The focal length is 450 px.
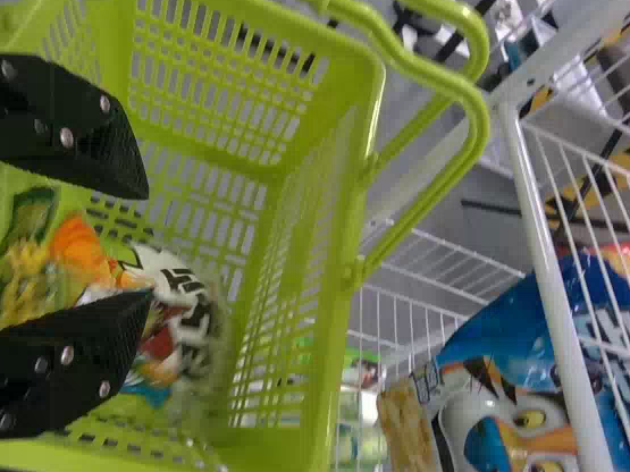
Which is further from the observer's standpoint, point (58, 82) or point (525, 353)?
point (525, 353)

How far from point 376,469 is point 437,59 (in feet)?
7.276

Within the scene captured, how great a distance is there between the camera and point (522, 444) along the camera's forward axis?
35.2cm

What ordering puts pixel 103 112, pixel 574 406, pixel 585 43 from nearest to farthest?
pixel 103 112 < pixel 574 406 < pixel 585 43

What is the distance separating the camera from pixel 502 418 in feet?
1.217

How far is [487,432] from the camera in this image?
37.1cm

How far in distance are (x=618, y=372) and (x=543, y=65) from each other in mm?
228

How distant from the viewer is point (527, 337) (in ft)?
1.231

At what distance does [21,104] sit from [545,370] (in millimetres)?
384

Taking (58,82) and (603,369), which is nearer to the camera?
(58,82)

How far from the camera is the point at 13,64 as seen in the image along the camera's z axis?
116mm

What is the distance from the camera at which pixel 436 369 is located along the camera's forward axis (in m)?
0.445

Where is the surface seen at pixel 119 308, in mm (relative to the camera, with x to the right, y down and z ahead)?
(-67, 25, 150)

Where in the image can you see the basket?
(333, 348)

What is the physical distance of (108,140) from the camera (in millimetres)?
149

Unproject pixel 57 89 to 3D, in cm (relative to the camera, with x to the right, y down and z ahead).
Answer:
(-7.5, -4.3, 12.8)

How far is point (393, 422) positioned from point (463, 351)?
0.356ft

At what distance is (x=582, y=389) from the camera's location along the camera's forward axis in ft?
0.680
